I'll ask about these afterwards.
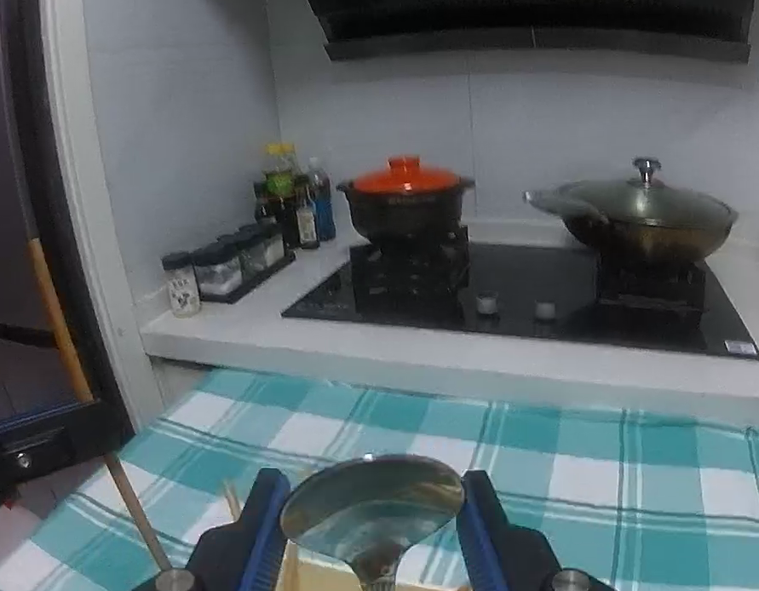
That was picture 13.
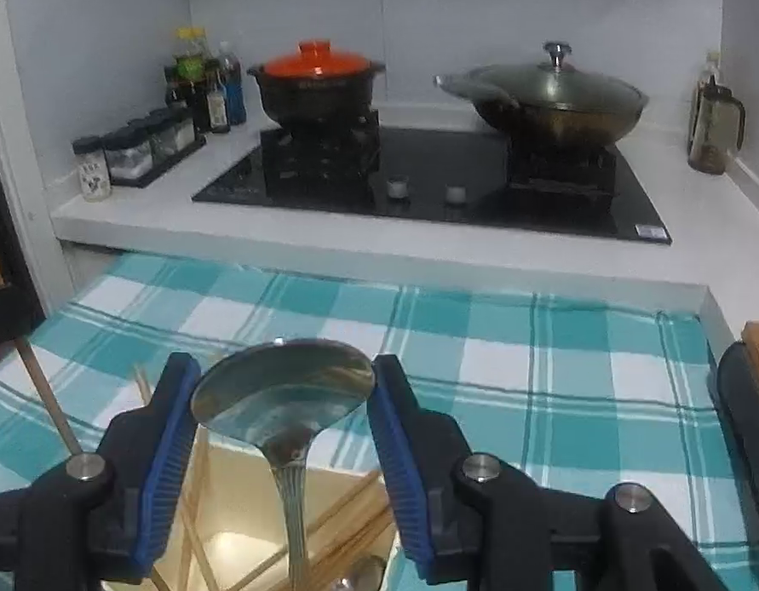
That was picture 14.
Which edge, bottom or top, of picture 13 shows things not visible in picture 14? top
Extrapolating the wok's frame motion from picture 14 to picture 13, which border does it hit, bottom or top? bottom
